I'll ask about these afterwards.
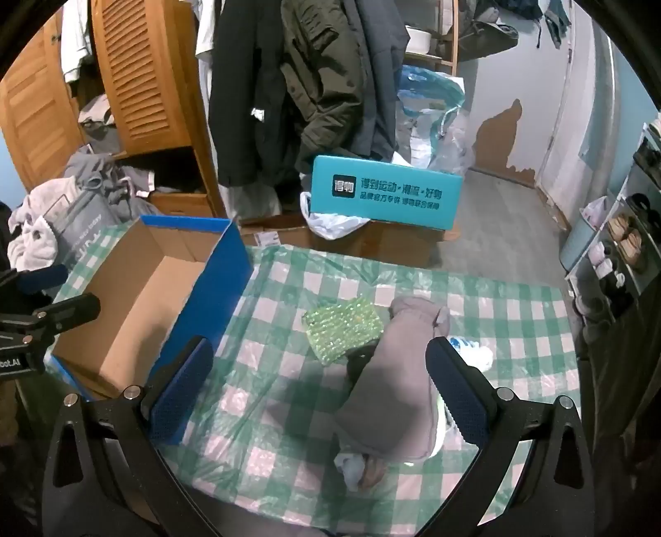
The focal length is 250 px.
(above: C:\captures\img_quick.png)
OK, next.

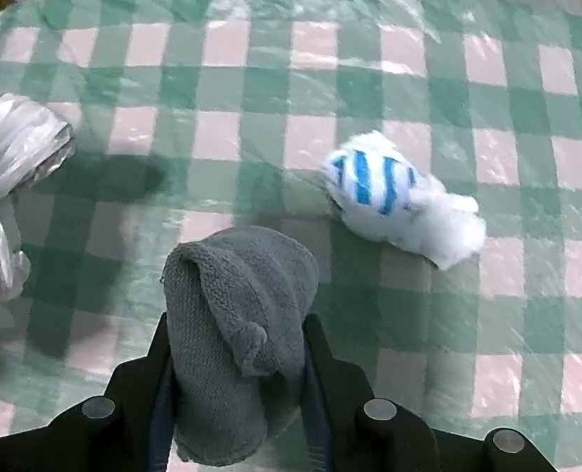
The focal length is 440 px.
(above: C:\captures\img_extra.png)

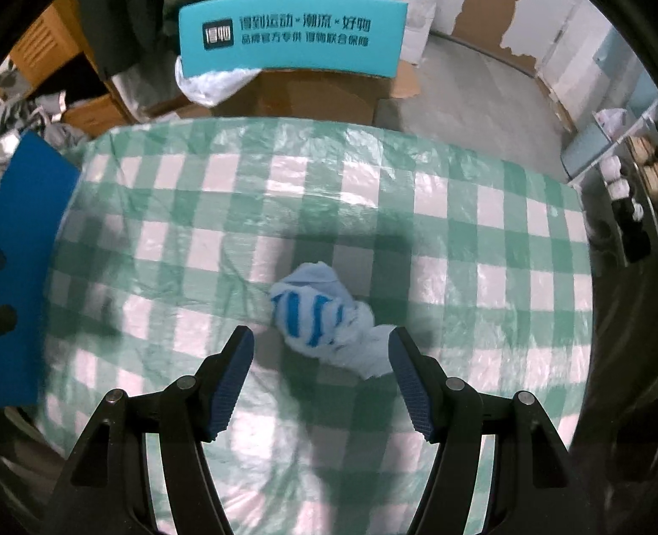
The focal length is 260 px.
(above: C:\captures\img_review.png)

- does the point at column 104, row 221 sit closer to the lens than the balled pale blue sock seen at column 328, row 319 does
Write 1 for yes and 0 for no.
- 0
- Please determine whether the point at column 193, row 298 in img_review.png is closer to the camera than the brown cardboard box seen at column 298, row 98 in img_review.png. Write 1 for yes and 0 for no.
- 1
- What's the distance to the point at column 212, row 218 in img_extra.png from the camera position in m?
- 0.252m
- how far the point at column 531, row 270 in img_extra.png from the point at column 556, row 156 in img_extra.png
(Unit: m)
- 0.079m
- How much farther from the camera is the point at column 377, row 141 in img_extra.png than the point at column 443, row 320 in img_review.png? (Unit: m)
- 0.044m
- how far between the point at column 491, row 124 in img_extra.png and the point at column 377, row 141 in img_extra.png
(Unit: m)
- 0.091m
